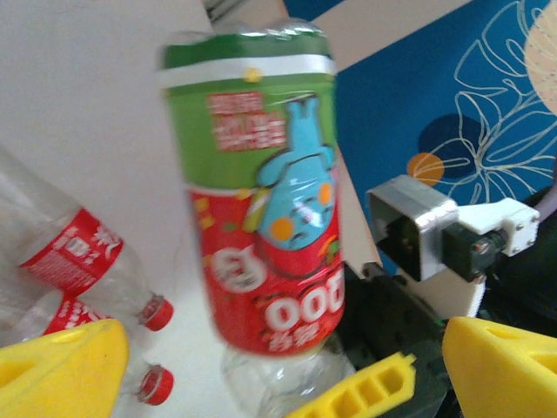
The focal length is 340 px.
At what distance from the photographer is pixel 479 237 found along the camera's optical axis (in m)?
0.146

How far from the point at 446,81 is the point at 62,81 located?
0.555m

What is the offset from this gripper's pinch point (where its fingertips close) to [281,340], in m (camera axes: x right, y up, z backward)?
(-0.001, -0.017, -0.041)

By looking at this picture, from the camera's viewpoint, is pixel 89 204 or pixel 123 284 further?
pixel 89 204

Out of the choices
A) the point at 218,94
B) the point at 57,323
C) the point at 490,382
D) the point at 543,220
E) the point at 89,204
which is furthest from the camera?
the point at 89,204

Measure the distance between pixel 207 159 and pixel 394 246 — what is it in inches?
4.39

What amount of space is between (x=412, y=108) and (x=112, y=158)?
48.8 centimetres

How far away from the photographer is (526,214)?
0.152 metres

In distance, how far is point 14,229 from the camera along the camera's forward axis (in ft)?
0.793

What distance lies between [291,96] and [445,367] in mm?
131

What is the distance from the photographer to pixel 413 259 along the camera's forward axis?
16.7cm

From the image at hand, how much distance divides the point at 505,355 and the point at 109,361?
0.091 m

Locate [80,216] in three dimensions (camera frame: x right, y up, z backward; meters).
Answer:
(-0.154, -0.006, -0.264)

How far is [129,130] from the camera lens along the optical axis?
408mm

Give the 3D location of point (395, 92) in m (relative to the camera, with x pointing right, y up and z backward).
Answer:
(0.207, 0.206, -0.605)

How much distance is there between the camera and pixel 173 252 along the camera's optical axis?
0.407 metres

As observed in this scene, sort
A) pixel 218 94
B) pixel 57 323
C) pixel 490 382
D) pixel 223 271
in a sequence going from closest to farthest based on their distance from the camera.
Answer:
pixel 490 382 < pixel 218 94 < pixel 223 271 < pixel 57 323

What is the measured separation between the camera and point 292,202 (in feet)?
0.384

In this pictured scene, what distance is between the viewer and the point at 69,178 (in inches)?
12.88

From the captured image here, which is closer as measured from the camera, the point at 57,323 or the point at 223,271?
the point at 223,271

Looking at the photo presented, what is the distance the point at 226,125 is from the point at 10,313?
0.708ft

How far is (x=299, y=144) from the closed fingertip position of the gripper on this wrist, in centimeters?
5.9

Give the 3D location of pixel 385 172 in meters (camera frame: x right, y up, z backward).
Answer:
(0.198, 0.066, -0.636)

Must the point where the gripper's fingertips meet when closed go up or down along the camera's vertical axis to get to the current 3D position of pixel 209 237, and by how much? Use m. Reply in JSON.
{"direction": "up", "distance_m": 0.024}

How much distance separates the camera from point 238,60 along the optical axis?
4.06 inches

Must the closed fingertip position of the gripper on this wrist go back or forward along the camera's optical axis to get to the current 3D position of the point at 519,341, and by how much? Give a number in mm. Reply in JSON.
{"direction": "back", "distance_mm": 20}
